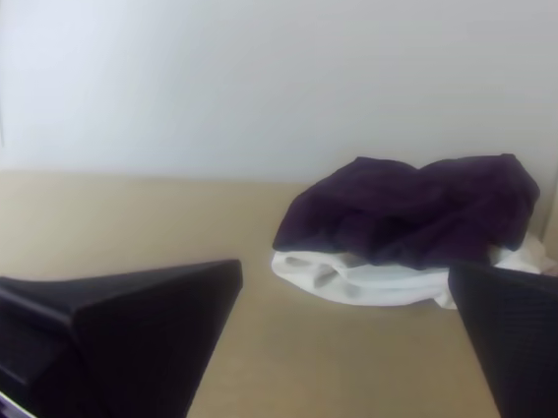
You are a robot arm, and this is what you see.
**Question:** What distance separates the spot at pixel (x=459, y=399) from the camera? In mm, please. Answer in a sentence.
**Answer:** It's roughly 183 millimetres from the lens.

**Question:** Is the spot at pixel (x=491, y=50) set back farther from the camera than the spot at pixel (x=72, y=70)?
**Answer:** no

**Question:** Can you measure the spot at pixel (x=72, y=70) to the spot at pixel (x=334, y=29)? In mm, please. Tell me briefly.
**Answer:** Looks like 737 millimetres.

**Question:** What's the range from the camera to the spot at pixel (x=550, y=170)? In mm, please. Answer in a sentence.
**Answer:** The camera is 630 millimetres from the spot at pixel (x=550, y=170).

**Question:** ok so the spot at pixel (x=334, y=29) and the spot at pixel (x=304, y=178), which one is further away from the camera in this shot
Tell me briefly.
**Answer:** The spot at pixel (x=304, y=178).

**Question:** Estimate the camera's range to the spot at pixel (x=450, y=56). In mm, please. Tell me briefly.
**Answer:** 585 millimetres.

